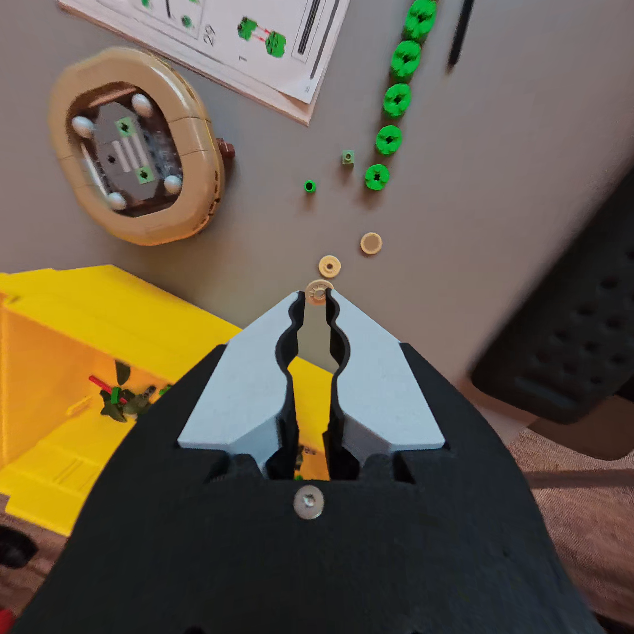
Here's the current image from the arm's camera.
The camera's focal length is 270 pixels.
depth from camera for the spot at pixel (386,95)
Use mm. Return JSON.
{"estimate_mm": 165}
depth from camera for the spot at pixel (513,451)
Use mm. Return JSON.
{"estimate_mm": 1173}
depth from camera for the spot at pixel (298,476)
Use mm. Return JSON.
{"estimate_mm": 314}
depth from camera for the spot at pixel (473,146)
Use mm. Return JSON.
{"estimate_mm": 178}
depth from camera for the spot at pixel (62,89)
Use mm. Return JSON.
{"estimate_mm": 145}
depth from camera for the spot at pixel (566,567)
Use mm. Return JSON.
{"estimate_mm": 1399}
